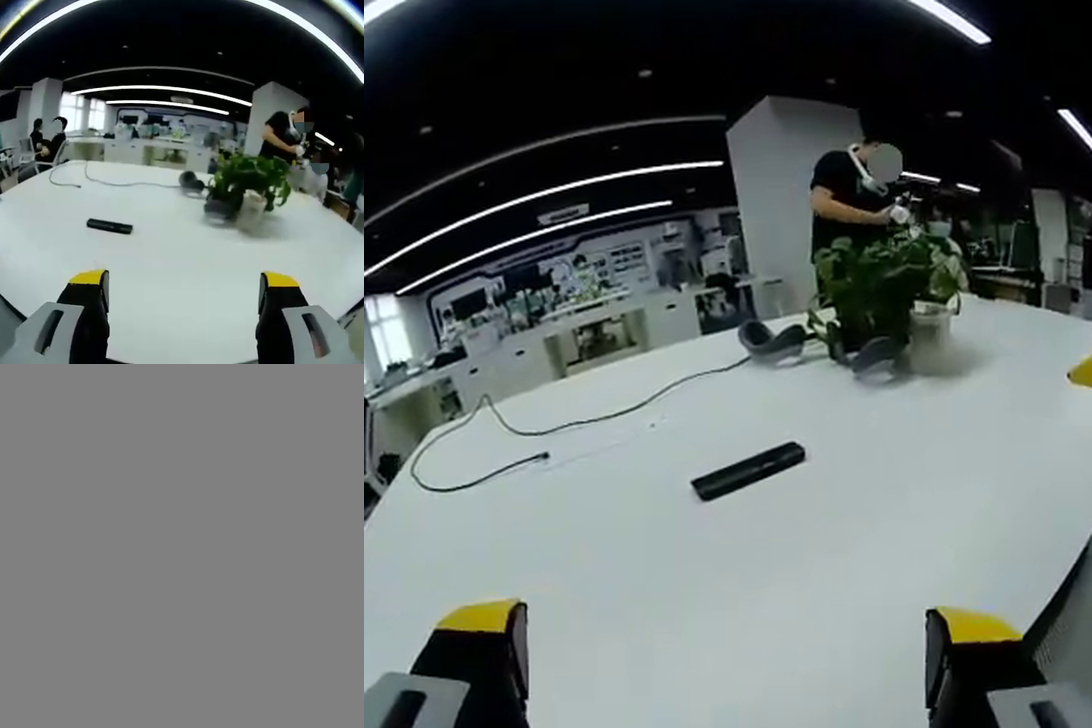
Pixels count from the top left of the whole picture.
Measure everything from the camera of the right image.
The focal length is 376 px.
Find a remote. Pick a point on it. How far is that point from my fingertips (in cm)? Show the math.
Where the fingertips would meet: at (721, 565), depth ~ 12.4 cm
Remote: at (749, 472), depth ~ 46.1 cm
Forward = object depth - fingertip depth = 46.1 - 12.4 = 33.7 cm
Right of the fingertips ~ 2.7 cm
Down from the fingertips ~ 1.2 cm
Total distance = sqrt(forward**2 + right**2 + down**2) = sqrt(33.7**2 + 2.7**2 + 1.2**2) = 33.8 cm
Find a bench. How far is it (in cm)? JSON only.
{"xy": [676, 642], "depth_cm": 26.6}
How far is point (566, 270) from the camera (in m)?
3.554
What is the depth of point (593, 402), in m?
0.820
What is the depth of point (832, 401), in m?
0.621
